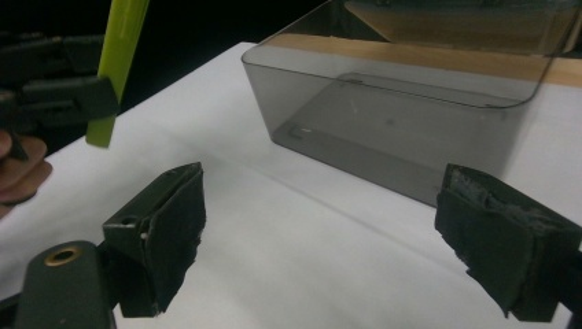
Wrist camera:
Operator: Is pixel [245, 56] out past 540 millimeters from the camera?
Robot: nope
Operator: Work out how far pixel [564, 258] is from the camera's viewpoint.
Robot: roughly 61 millimeters
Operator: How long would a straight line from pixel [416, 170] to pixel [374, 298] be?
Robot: roughly 94 millimeters
